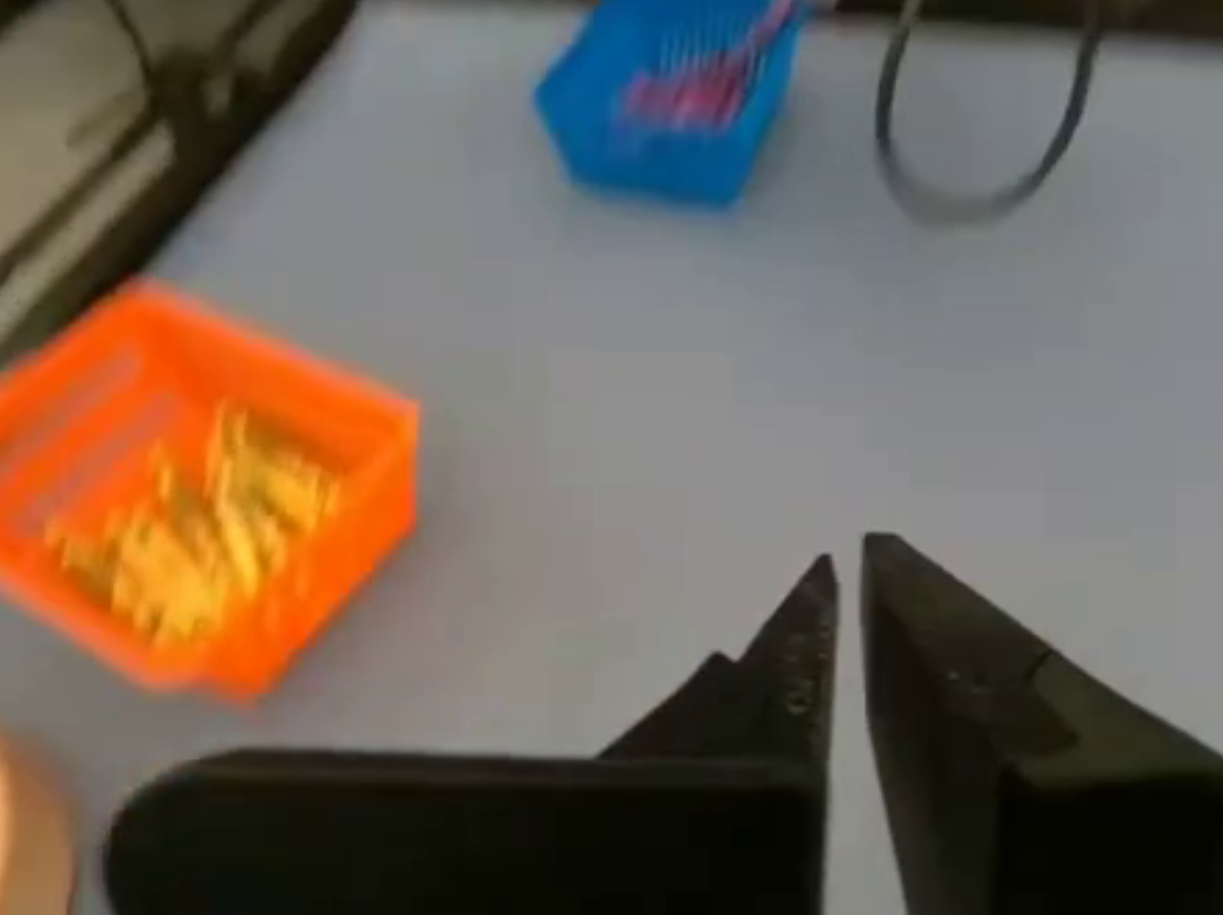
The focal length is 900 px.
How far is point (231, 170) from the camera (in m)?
0.50
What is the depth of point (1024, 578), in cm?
33.8
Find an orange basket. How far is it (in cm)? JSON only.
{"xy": [31, 461], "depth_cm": 33.9}
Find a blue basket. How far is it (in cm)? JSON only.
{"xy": [672, 15], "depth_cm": 55.0}
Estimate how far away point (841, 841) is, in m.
0.28
